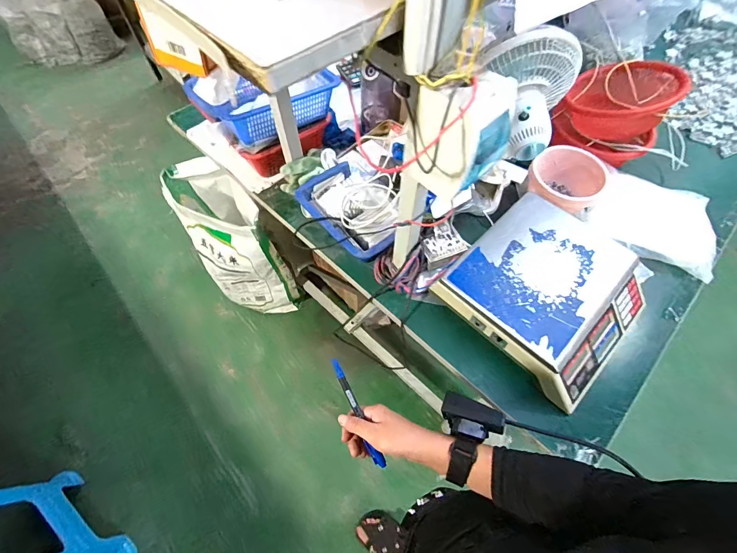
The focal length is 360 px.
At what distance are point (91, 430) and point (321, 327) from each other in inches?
31.81

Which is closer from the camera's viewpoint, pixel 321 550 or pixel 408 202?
pixel 408 202

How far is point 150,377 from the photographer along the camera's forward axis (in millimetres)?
1277

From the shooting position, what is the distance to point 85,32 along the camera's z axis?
6.534 feet

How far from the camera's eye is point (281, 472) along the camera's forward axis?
114.2cm

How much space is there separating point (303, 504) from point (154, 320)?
33.97 inches

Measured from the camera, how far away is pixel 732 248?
157.2 centimetres

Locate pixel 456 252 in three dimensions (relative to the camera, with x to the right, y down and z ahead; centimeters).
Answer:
(17.1, -4.6, 70.1)

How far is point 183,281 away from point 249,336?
1.267 ft

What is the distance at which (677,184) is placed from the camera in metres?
0.844

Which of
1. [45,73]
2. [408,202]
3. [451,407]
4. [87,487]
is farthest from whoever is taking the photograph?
[45,73]

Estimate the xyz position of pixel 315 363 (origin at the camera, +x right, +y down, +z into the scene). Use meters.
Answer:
(-0.187, 0.309, 1.288)

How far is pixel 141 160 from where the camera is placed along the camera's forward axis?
69.18 inches

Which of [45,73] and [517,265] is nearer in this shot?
[517,265]

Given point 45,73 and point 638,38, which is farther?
point 45,73

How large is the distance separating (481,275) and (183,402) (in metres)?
1.115

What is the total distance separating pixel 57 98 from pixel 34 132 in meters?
0.256

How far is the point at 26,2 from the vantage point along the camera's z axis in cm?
190.3

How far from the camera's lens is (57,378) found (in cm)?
126.8

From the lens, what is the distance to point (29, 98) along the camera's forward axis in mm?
1881

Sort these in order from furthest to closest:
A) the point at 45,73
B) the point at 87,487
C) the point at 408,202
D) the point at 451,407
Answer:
the point at 45,73, the point at 87,487, the point at 408,202, the point at 451,407

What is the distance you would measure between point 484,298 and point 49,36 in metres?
2.738

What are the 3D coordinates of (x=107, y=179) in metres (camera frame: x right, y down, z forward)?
(-1.205, -0.448, 1.670)
